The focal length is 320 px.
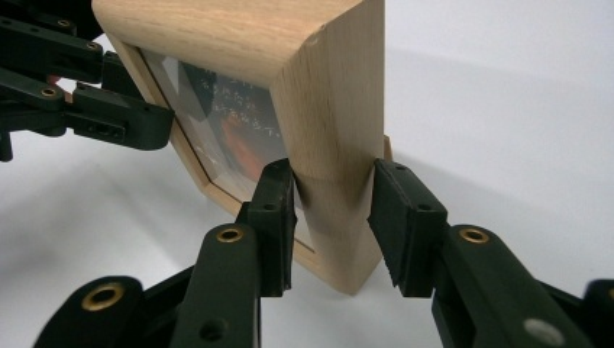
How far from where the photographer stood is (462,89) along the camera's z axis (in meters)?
0.21

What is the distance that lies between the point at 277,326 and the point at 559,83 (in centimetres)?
22.3

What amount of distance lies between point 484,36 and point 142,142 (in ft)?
0.83

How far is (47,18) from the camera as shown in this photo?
0.17 meters

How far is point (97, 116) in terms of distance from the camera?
136 mm

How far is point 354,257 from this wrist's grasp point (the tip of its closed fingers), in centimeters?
2.6

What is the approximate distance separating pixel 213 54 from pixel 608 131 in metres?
0.21

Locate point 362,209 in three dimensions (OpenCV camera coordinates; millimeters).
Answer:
(19, 12, 105)

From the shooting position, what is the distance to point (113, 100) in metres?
0.14

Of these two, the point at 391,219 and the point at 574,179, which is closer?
the point at 391,219

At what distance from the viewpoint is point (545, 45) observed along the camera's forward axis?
8.75 inches

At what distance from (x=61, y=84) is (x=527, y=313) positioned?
46.0 cm

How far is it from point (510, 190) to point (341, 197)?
0.12 m

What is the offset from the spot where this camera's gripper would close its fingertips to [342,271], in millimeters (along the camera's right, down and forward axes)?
(5, 32, 10)

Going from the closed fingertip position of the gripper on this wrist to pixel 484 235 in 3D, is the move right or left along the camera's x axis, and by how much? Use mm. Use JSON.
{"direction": "right", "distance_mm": 29}

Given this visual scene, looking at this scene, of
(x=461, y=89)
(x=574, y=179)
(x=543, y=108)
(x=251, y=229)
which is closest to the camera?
(x=251, y=229)

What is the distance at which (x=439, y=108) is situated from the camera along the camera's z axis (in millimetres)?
209

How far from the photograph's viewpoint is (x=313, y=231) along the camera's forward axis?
0.10 metres

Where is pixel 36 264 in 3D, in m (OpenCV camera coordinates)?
(-0.181, 0.061, 0.210)

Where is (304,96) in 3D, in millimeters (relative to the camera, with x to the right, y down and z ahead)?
(0, -17, 71)

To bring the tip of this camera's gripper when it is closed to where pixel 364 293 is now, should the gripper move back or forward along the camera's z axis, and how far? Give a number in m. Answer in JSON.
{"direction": "forward", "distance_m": 0.037}

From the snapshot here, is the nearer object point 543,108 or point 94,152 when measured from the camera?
point 543,108

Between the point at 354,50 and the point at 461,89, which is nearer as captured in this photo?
the point at 354,50

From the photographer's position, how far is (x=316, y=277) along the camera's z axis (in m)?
0.16

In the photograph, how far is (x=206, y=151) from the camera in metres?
0.17

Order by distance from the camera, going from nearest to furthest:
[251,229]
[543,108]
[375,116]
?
[251,229]
[375,116]
[543,108]
